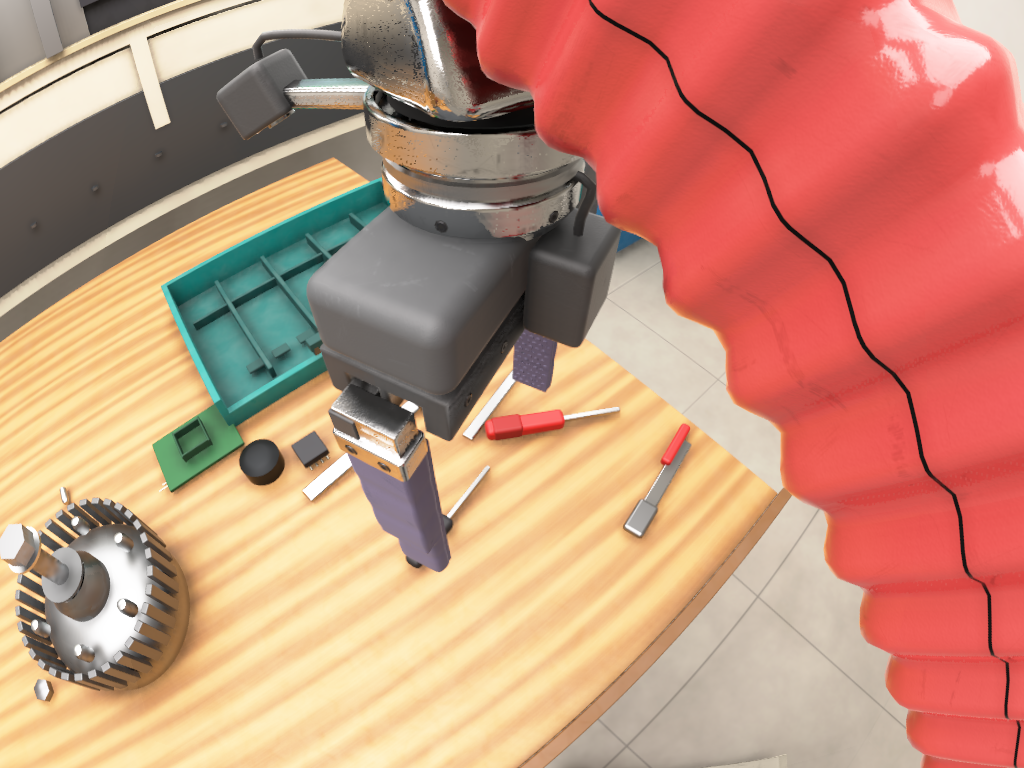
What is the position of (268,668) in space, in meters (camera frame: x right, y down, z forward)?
(-0.335, 0.391, 0.601)

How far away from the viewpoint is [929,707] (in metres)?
0.06

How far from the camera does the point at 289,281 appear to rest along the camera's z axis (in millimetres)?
1072

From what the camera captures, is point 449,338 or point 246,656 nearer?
point 449,338

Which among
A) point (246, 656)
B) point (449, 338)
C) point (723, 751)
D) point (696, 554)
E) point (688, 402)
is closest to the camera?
point (449, 338)

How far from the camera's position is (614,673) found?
62.2 centimetres

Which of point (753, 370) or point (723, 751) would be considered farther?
point (723, 751)

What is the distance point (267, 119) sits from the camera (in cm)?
15.0

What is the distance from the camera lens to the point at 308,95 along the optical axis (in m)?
0.14

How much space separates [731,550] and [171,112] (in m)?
1.74

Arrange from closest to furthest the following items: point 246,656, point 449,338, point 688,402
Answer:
1. point 449,338
2. point 246,656
3. point 688,402

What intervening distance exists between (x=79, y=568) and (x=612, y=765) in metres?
1.27

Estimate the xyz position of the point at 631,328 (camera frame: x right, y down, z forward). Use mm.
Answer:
(481, -224, 2086)

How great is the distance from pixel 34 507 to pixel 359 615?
71.6 centimetres

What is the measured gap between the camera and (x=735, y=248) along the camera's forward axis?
0.06 meters

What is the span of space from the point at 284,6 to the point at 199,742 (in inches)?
69.93

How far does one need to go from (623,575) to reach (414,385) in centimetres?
65.9

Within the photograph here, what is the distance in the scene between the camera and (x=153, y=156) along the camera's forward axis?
3.975 feet

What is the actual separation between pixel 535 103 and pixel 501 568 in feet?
2.32

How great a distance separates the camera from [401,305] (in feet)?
0.42

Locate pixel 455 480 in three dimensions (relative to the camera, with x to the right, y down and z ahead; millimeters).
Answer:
(-87, 149, 805)

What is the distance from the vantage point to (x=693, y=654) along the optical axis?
1.29 m

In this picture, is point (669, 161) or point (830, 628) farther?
point (830, 628)
